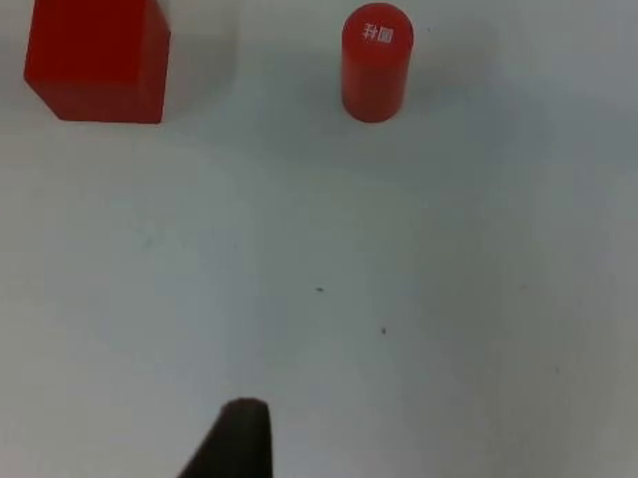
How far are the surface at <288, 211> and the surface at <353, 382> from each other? 8 centimeters
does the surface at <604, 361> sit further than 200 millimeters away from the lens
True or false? True
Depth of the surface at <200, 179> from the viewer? 39 centimeters
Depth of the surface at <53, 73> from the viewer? 35 centimeters
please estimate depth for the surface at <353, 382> 36 centimeters
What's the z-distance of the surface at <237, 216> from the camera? 38 centimeters
